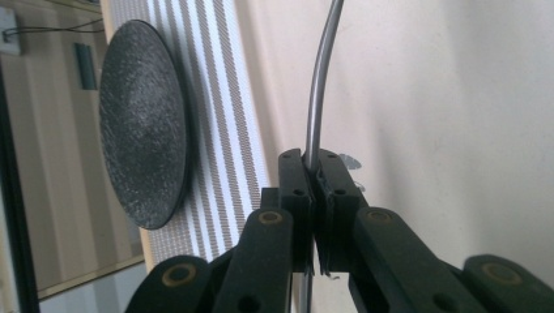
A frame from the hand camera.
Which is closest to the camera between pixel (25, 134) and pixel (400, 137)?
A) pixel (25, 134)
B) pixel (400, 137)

B) pixel (400, 137)

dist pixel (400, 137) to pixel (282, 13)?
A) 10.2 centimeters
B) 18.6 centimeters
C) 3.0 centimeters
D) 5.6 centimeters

A) 10.2 centimeters

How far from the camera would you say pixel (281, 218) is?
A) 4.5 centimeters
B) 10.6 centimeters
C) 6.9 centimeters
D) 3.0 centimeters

C) 6.9 centimeters

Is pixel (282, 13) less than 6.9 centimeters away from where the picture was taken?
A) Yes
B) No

B) No

